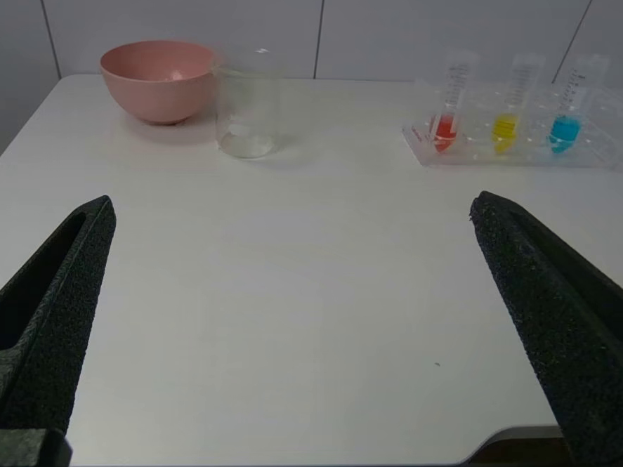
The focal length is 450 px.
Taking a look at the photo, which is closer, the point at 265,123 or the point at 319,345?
the point at 319,345

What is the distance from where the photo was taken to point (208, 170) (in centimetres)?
49.4

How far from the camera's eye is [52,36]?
0.622m

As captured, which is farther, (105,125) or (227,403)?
(105,125)

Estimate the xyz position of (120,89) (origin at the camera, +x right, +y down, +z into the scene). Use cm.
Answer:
(-22.3, -16.9, 50.4)

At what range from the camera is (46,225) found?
40.0 centimetres

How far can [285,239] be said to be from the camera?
16.71 inches

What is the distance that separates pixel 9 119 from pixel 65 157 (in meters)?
0.330

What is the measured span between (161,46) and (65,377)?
600 millimetres

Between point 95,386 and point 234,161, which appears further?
point 234,161

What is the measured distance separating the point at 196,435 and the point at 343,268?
7.35 inches

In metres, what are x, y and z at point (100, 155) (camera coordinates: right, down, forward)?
(-0.242, -0.090, 0.495)

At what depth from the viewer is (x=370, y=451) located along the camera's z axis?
0.290 metres

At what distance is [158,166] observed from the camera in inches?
19.34

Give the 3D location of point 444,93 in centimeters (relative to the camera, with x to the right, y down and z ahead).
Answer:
(15.0, -16.0, 53.3)

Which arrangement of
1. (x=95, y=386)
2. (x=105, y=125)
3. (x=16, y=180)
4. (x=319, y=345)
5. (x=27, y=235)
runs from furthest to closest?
(x=105, y=125)
(x=16, y=180)
(x=27, y=235)
(x=319, y=345)
(x=95, y=386)

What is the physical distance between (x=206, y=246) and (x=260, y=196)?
9.0 centimetres

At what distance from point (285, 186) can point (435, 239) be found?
16.0cm

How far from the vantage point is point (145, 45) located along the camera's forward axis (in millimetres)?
579

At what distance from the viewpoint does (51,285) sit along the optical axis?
0.082 meters

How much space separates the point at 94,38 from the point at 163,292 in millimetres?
481

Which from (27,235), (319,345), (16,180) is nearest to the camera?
(319,345)

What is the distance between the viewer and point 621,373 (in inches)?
2.97
